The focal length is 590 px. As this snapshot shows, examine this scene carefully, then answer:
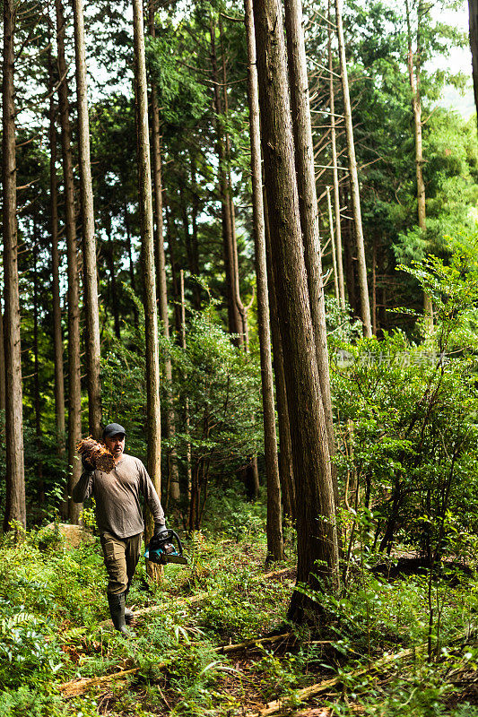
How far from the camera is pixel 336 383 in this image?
28.1 feet

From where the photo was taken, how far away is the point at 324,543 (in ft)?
18.6

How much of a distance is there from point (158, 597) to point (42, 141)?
1975cm

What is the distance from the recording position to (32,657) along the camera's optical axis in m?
4.79

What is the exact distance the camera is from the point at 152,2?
16.9m

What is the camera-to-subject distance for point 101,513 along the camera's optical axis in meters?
6.20

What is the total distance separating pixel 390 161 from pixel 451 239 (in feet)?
68.3

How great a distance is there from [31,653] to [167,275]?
80.8ft

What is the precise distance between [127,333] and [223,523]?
222 inches

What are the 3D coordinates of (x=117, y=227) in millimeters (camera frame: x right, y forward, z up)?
(-5562, 27031, 6036)

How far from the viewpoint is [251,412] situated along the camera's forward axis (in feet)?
47.4

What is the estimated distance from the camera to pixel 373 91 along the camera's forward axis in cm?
2538

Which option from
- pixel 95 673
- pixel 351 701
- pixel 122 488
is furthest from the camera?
pixel 122 488

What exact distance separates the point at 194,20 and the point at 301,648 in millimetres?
20098

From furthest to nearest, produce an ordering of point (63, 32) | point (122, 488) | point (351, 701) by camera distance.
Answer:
point (63, 32) → point (122, 488) → point (351, 701)

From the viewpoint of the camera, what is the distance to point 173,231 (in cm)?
2609

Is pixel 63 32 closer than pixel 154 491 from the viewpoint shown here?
No

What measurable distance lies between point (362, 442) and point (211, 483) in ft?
35.8

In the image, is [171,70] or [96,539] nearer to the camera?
[96,539]

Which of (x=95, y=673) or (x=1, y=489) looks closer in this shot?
(x=95, y=673)

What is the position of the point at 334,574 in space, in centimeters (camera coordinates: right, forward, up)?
(91, 562, -206)

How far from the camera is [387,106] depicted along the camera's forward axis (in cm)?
2527

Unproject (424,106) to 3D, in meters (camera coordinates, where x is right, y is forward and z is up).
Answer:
(7.67, 24.31, 10.43)
